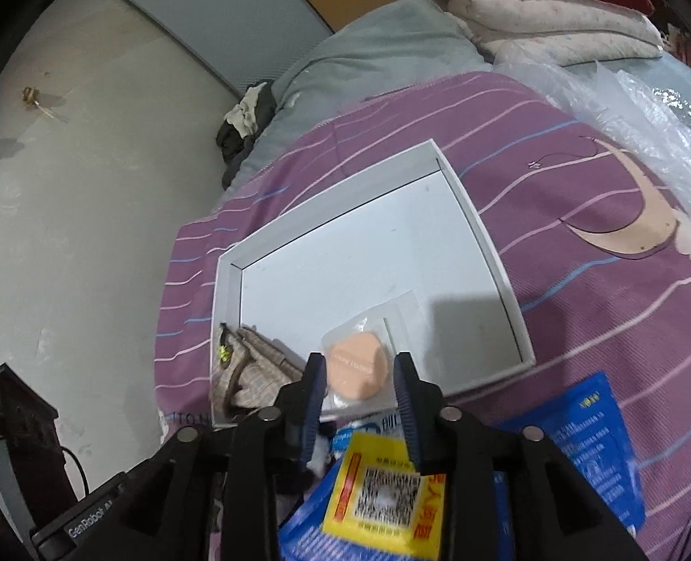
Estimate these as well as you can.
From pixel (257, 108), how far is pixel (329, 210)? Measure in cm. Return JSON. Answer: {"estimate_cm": 66.1}
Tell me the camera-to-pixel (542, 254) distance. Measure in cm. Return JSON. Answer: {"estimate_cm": 15.2}
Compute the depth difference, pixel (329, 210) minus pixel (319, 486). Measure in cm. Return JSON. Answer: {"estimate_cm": 12.7}
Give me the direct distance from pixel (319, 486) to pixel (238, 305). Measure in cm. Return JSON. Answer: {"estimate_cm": 22.2}
